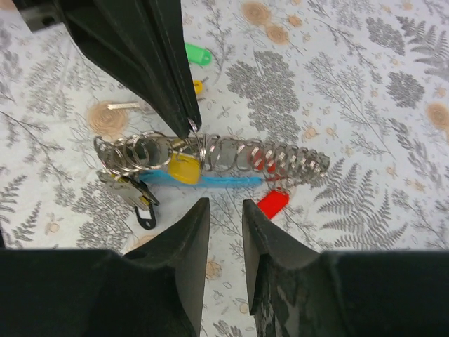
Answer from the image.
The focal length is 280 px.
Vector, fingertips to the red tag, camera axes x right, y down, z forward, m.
(0.050, 0.015, 0.135)
